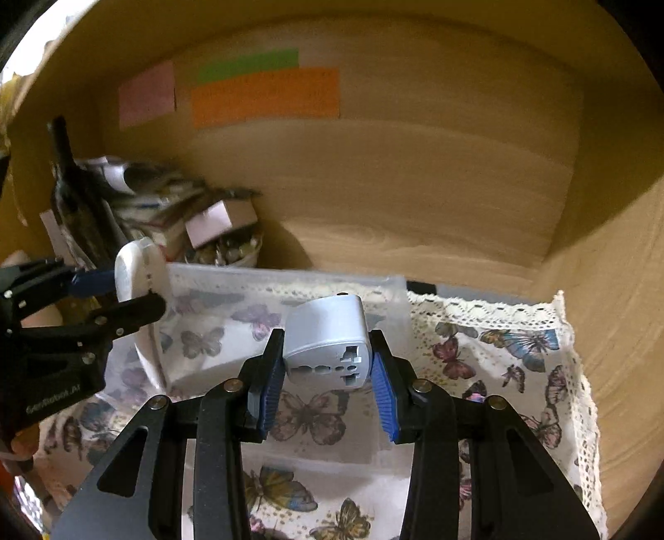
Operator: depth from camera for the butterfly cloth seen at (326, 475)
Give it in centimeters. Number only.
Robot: 15.1
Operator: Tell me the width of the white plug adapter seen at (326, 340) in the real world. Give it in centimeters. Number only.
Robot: 3.5
